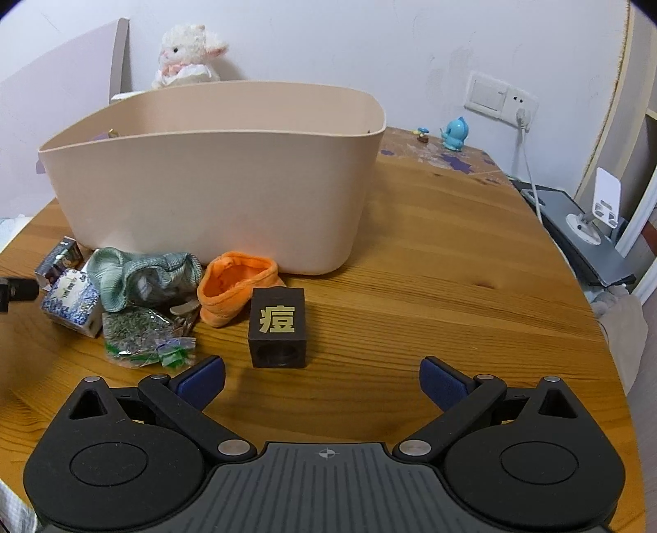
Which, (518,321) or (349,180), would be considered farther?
(518,321)

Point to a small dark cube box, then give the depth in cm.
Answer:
(278, 325), 17.2 cm

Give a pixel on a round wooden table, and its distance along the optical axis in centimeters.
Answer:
(431, 254), 28.7 centimeters

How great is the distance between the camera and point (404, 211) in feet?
1.107

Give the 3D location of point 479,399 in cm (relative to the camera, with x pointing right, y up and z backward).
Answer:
(4.3, -3.2, -7.6)

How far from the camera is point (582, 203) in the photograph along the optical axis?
60.2 centimetres

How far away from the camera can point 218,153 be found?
155mm

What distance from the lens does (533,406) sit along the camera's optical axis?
0.066 m

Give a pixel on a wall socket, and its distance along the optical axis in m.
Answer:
(500, 98), 0.500 m

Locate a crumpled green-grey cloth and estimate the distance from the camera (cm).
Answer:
(139, 274), 15.7 cm

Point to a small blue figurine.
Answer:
(455, 133)

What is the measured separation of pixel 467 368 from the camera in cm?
19.9

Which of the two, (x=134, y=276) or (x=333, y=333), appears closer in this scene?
(x=134, y=276)

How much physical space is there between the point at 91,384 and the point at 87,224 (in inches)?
8.22

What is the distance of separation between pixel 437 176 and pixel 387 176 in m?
0.089

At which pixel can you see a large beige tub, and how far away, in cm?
(214, 180), 16.9 cm

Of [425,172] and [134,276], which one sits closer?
[134,276]

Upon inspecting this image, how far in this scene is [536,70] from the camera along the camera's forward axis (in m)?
0.429

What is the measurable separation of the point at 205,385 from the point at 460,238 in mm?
297

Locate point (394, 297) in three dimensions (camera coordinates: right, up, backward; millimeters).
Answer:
(54, -8, -242)

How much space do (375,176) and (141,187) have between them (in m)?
0.306

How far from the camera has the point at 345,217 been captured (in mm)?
200

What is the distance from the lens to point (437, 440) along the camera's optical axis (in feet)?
0.197
